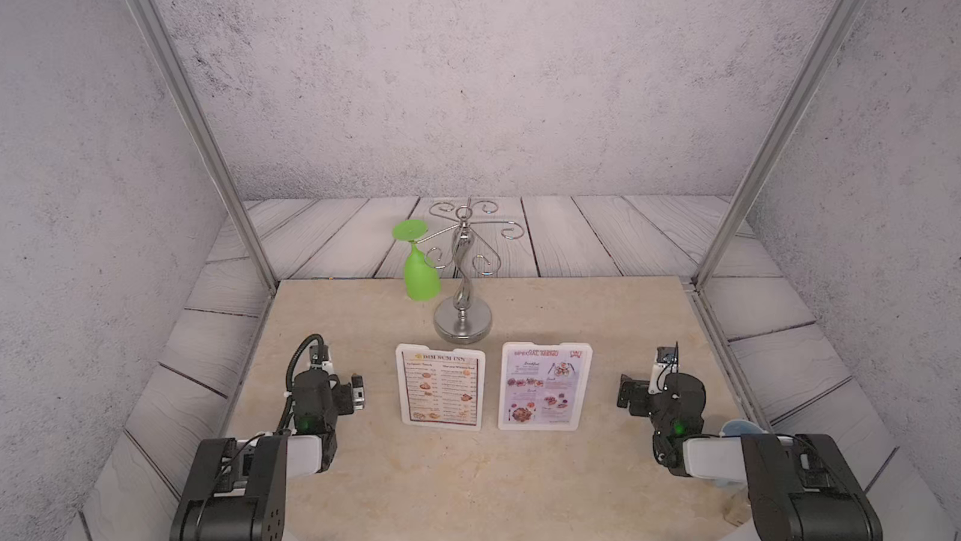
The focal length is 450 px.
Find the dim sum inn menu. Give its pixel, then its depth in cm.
(439, 388), 88.5 cm
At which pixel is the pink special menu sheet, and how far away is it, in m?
(543, 386), 0.889 m
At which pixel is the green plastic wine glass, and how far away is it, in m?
(421, 282), 1.019 m
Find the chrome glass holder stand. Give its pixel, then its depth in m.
(465, 319), 1.143 m
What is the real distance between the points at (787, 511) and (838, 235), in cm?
61.0
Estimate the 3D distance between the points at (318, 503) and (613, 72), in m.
0.999
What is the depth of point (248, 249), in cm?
114.8
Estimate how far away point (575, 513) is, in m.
0.848
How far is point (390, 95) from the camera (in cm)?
90.7
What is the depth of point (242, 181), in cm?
104.3
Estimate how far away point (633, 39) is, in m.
0.829
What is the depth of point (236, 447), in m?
0.525
